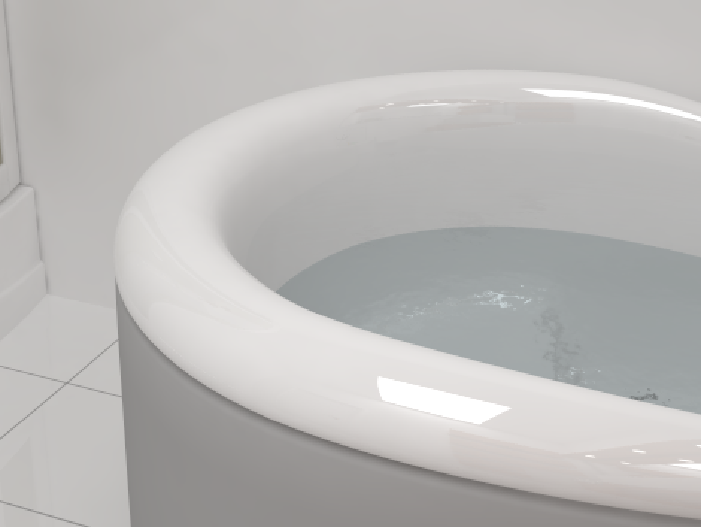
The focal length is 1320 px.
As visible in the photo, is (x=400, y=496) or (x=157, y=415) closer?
(x=400, y=496)

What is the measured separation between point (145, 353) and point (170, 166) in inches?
12.3

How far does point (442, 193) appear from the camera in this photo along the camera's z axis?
1.99 meters

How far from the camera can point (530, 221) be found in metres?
2.02

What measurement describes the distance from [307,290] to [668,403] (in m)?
0.52

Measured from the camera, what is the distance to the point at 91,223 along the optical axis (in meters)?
2.61

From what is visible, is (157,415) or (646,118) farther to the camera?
(646,118)

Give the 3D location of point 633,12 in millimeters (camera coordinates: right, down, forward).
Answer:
(436, -386, 2007)

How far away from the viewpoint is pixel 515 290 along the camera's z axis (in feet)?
5.99

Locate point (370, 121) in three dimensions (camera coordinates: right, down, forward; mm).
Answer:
(29, -205, 1907)

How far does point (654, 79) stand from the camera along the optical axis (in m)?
2.04

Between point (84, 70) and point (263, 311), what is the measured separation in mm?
1292

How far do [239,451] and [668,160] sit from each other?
0.90 metres

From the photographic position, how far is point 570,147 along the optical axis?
1.97 metres

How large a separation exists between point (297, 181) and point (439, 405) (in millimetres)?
685

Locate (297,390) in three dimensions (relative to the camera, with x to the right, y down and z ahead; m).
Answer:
(-0.05, 0.12, 1.25)

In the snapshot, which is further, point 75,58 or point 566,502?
point 75,58

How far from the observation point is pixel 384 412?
3.98 ft

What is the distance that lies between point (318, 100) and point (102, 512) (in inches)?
28.9

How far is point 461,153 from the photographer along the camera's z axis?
6.47 ft

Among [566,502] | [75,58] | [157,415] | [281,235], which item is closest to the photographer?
[566,502]

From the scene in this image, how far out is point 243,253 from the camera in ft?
5.53

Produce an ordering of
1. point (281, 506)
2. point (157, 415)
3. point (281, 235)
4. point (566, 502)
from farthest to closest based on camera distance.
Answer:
point (281, 235)
point (157, 415)
point (281, 506)
point (566, 502)
